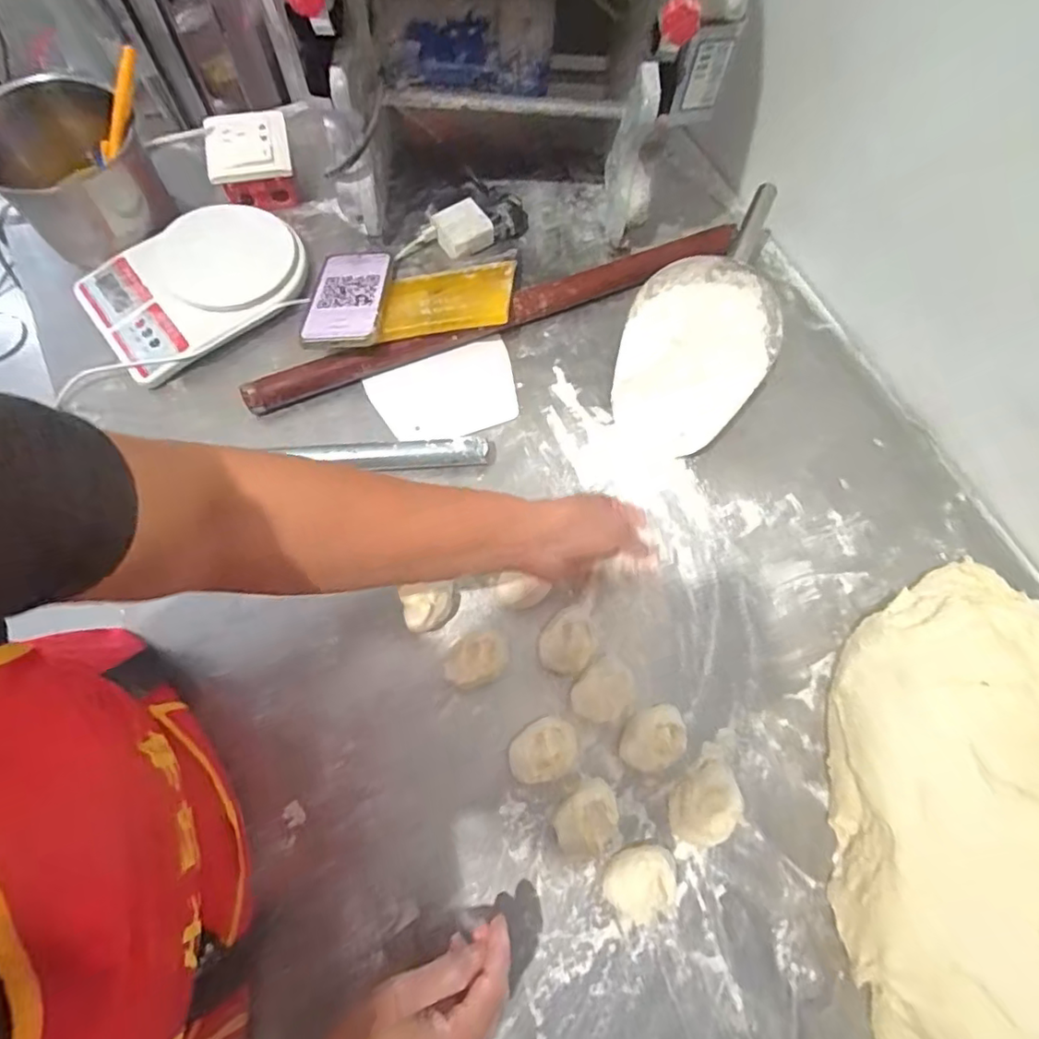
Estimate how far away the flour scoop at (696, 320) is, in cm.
60.1
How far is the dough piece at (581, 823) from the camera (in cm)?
46.2
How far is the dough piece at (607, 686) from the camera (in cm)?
49.5
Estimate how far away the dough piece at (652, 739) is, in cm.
48.6
